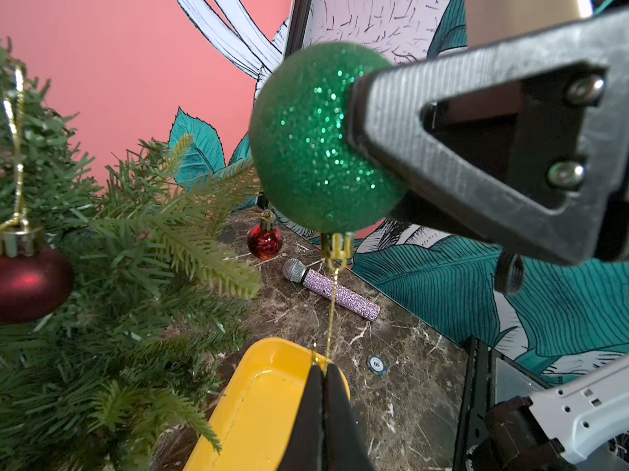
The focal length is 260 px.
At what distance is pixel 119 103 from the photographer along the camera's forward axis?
49.0 centimetres

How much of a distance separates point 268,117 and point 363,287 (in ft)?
2.149

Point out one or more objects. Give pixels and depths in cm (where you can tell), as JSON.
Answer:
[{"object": "yellow tray", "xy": [263, 408], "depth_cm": 39.6}, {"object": "glittery green ornament", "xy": [312, 139], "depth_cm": 6.5}, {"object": "glittery microphone", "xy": [333, 292]}, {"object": "dark-red ornament", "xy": [20, 285], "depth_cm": 9.7}, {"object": "blue chip", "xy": [377, 363], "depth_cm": 51.7}]

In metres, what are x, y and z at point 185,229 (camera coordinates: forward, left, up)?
(0.145, 0.069, 0.003)

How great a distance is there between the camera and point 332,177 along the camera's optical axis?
0.067 m

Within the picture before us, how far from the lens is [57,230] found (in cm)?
14.1

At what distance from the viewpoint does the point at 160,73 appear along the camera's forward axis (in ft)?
1.697

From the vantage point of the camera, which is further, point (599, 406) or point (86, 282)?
point (599, 406)

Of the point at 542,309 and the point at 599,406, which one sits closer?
the point at 599,406

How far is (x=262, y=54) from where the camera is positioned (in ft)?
2.180

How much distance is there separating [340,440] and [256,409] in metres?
0.390

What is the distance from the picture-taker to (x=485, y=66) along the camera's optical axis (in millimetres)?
58

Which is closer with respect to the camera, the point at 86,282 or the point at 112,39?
the point at 86,282

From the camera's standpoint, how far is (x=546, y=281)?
53.9cm

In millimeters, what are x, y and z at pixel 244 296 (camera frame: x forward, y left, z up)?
(110, 28, -23)

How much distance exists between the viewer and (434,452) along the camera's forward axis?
41.8 cm

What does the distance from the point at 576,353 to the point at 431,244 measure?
35.5 cm

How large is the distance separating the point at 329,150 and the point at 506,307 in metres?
0.713
